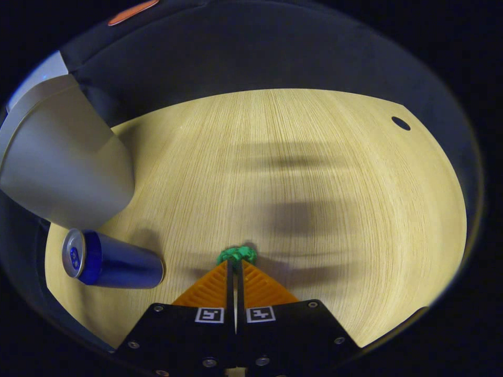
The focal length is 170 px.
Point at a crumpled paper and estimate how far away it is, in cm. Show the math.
Location: (236, 254)
Endpoints: (219, 254), (257, 254)
Size in pixels = 257 - 219 = 38 px
Physical size: about 3.5 cm
Distance = focal length * physical size / size in pixels = 170 * 3.5 / 38 = 15.7 cm
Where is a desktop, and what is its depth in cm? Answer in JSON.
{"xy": [312, 173], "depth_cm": 18.3}
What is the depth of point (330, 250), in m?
0.141
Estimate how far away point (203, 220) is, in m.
0.189
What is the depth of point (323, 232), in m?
0.151
